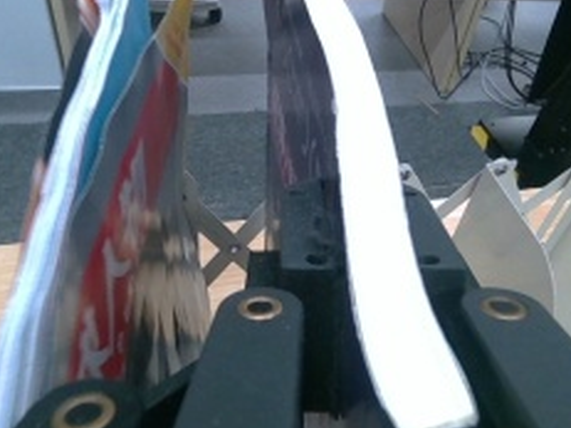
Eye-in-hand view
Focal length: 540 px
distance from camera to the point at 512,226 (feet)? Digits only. 1.0
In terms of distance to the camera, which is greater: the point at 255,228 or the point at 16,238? point at 16,238
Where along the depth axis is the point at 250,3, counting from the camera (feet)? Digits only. 6.9
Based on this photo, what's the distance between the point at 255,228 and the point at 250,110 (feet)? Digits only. 4.5
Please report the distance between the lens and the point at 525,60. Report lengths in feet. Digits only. 6.2
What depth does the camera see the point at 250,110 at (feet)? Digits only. 5.4
